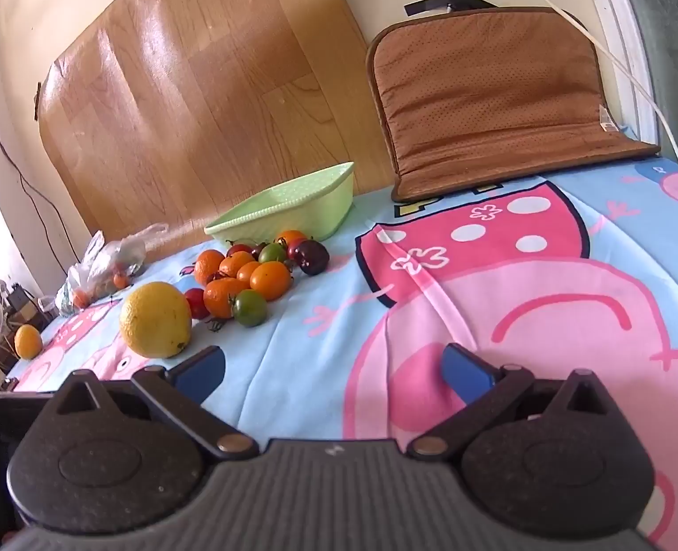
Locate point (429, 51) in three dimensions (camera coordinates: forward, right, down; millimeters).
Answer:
(359, 124, -302)

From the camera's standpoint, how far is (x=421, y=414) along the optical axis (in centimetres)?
12.7

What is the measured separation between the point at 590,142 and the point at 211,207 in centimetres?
62.1

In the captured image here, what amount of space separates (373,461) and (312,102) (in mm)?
486

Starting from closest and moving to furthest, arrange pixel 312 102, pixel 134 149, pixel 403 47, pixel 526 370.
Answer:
1. pixel 526 370
2. pixel 403 47
3. pixel 312 102
4. pixel 134 149

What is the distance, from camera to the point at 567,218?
20.1 centimetres

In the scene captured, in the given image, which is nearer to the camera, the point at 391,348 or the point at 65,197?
the point at 391,348

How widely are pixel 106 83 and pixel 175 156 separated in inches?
9.05

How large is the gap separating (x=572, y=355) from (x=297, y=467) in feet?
0.42

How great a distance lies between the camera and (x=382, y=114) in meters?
0.43

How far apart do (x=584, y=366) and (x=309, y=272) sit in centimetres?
21.1

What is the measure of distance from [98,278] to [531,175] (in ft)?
2.27

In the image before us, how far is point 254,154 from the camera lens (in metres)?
0.50

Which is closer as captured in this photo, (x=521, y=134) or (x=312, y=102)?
(x=521, y=134)

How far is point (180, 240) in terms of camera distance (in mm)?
585

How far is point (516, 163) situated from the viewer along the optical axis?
31.9cm

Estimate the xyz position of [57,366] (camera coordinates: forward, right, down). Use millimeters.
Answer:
(311, -379, 125)

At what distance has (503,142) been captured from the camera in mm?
392

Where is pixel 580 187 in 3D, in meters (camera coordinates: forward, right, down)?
(0.232, 0.218, -0.078)

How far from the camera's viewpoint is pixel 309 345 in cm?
19.4

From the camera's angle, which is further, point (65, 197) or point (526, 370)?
point (65, 197)

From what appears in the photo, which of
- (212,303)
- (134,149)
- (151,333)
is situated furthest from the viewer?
(134,149)

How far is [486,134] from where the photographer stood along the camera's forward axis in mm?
401
